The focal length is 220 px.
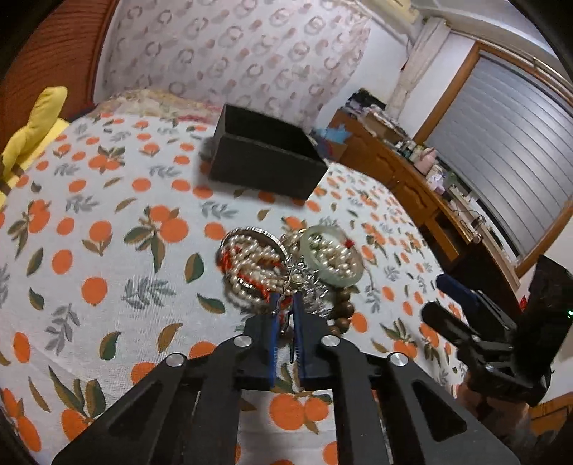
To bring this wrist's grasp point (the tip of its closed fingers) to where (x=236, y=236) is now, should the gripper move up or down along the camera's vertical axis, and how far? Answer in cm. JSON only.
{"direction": "up", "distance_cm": 4.0}

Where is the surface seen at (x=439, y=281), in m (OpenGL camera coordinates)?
(0.165, -0.041, -0.192)

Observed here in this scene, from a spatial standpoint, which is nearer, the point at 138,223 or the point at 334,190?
the point at 138,223

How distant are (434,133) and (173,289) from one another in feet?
7.490

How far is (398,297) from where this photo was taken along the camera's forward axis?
24.5 cm

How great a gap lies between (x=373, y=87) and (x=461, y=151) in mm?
1187

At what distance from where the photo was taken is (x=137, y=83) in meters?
1.217

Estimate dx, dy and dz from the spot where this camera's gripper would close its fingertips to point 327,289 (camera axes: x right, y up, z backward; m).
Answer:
(0.038, -0.007, -0.065)

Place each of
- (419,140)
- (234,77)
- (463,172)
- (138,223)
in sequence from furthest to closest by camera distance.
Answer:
(419,140) → (234,77) → (463,172) → (138,223)

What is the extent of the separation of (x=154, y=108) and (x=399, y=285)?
126.3 cm

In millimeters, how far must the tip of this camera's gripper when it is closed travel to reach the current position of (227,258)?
62

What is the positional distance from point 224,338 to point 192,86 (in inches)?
83.87

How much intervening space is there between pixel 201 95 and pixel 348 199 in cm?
197.0

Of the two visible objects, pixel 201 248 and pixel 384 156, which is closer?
pixel 201 248

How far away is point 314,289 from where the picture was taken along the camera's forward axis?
0.177 metres

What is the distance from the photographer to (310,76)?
5.397 feet

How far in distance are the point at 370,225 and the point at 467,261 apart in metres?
0.652

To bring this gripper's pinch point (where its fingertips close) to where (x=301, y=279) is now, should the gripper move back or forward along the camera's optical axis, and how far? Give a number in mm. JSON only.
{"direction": "forward", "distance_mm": 41}

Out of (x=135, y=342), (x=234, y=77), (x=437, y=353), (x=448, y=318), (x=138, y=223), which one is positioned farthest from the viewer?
(x=234, y=77)

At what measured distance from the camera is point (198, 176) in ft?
0.727

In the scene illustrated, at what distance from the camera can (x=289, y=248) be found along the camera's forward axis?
21.0cm

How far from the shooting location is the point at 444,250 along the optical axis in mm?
1086

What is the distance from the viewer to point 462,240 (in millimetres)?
1113

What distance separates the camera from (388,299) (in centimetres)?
23.2

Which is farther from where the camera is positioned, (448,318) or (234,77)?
(234,77)

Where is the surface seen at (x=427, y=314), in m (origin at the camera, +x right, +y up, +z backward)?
(0.106, -0.053, -0.134)

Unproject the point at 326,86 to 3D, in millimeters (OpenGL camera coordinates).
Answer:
(402, 1552, -1747)
